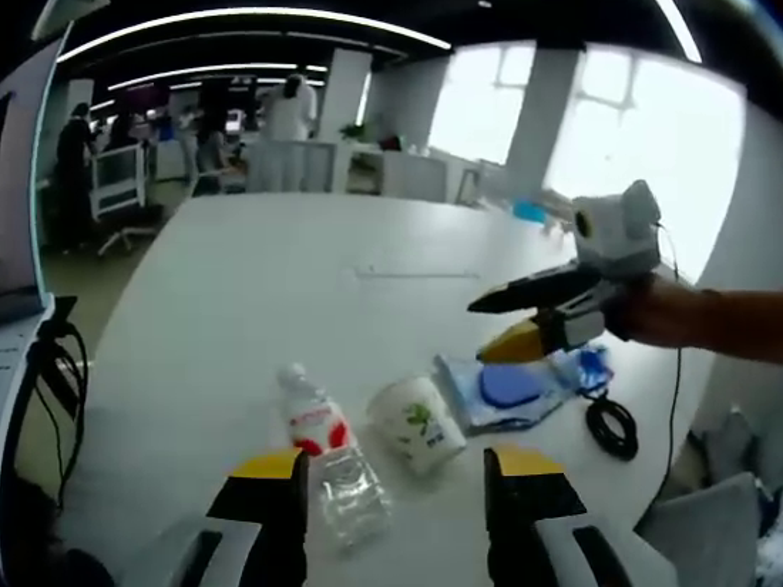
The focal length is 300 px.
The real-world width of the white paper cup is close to 2.5 inches.
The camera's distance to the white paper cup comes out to 10.0 inches.
